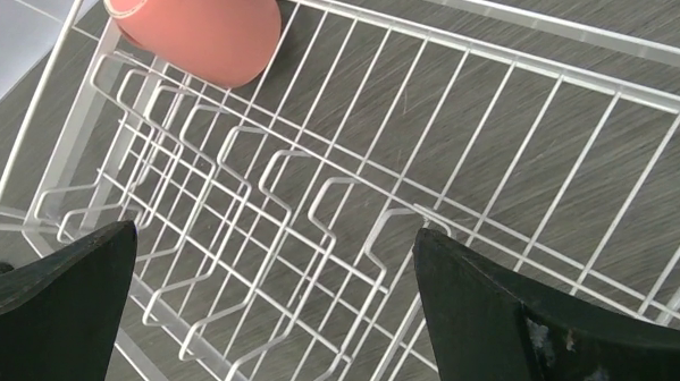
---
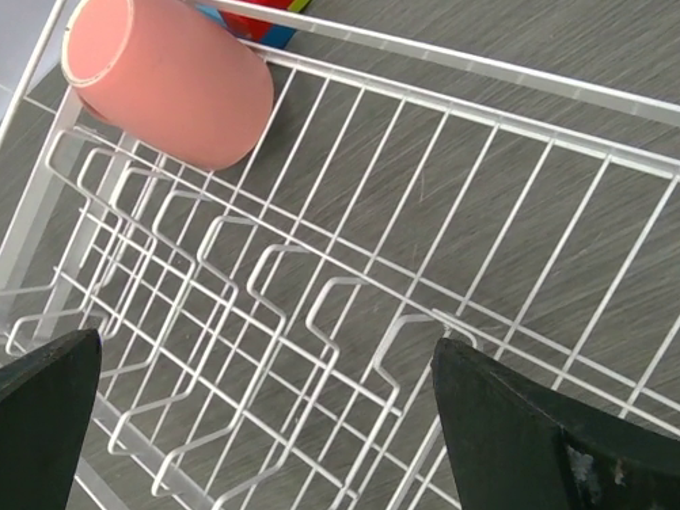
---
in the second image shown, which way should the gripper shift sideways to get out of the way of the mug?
right
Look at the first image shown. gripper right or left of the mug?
right
